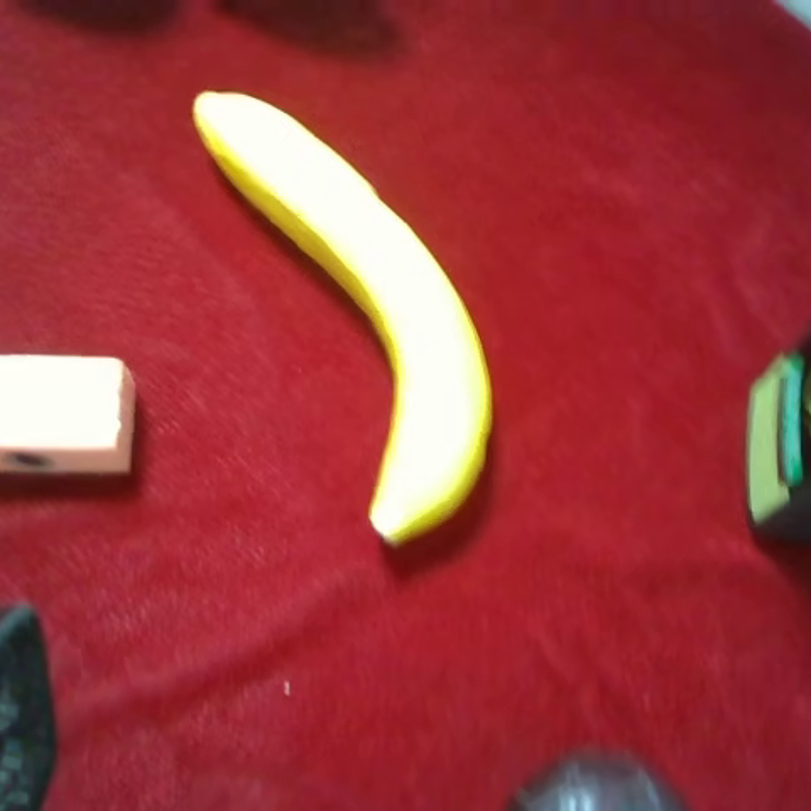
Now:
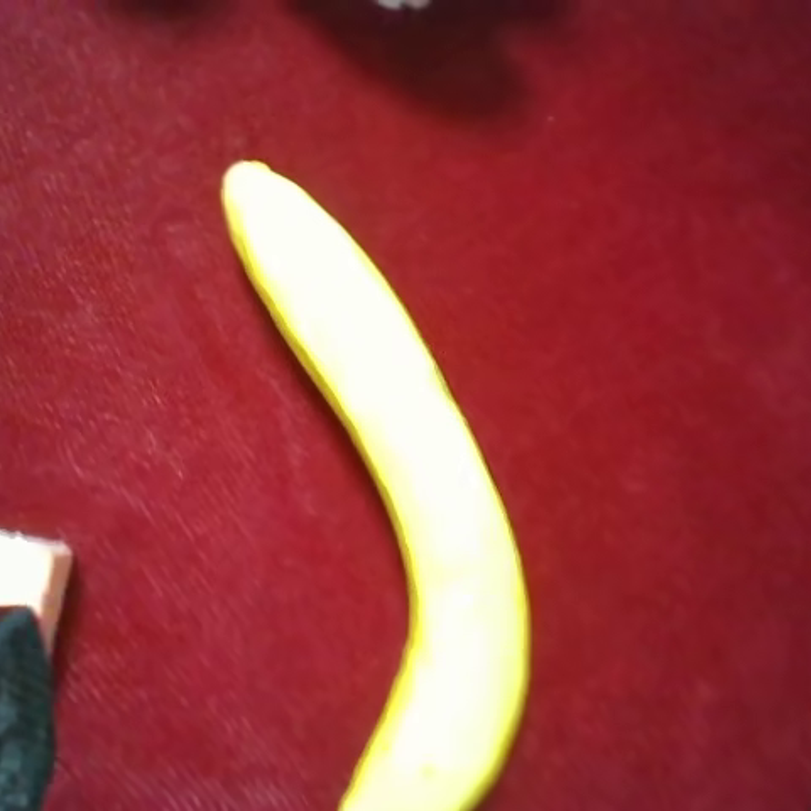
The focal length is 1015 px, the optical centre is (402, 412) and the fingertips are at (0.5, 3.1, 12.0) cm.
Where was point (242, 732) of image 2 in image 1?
[287, 493]
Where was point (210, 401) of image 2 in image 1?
[216, 272]
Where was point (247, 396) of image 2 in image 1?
[244, 264]
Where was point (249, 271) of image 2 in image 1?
[227, 166]
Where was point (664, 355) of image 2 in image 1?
[545, 182]
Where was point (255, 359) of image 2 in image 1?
[245, 239]
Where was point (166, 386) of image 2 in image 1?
[181, 267]
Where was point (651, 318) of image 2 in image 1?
[529, 159]
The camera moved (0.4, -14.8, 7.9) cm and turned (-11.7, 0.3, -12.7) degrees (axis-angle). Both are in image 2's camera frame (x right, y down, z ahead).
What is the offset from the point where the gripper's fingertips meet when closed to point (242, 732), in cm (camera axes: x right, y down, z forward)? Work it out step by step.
In image 1: (287, 493)
Lens distortion: small
Without the rotation = (287, 493) rotated by (11.7, -0.3, 12.7) degrees = (289, 258)
Shift in y = 258 - 732 = -474 px
Pixels from centre = 258 - 412 = -154 px
Depth = (focal length * move down - pixels from centre * move ahead) / shift = (1015 * (-14.8) - (-154) * 7.9) / (-474) = (-15022 - (-1216.6)) / (-474) = -13805.4 / (-474) = 29.1 cm
Right of the camera = (x - centre x) * depth / focal length = (242 - 402) * 29.1 / 1015 = -4.6 cm
Down from the camera = (y - centre y) * depth / focal length = (732 - 412) * 29.1 / 1015 = 9.2 cm
From the fingertips = (right, down, depth) - fingertips = (-4.6, 9.2, 29.1) - (0.5, 3.1, 12.0) = (-5.1, 6.1, 17.1) cm
Would the fingertips close on that exact spot? no
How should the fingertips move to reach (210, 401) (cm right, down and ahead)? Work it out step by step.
In image 1: (216, 272)
Lens distortion: small
Without the rotation = (216, 272) rotated by (11.7, -0.3, 12.7) degrees = (261, 12)
Shift in y = 12 - 401 = -389 px
Pixels from centre = 12 - 412 = -400 px
Depth = (focal length * move down - pixels from centre * move ahead) / shift = (1015 * (-14.8) - (-400) * 7.9) / (-389) = (-15022 - (-3160)) / (-389) = -11862 / (-389) = 30.5 cm
Right of the camera = (x - centre x) * depth / focal length = (210 - 402) * 30.5 / 1015 = -5.8 cm
Down from the camera = (y - centre y) * depth / focal length = (401 - 412) * 30.5 / 1015 = -0.3 cm
From the fingertips = (right, down, depth) - fingertips = (-5.8, -0.3, 30.5) - (0.5, 3.1, 12.0) = (-6.3, -3.4, 18.5) cm
Would the fingertips close on that exact spot? no
